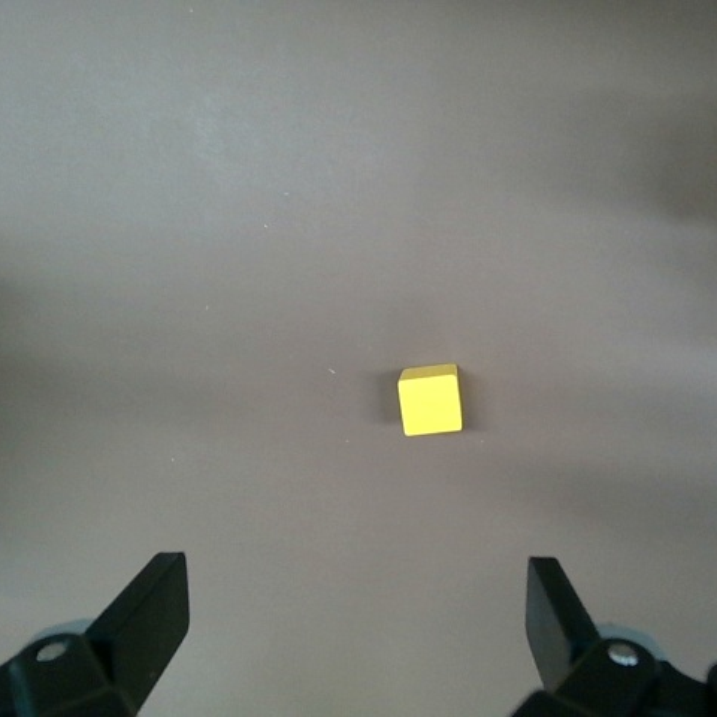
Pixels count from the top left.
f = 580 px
L/R of the block w.r.t. gripper: right
remaining stroke from the gripper tips to the block (centimetres): 32.0
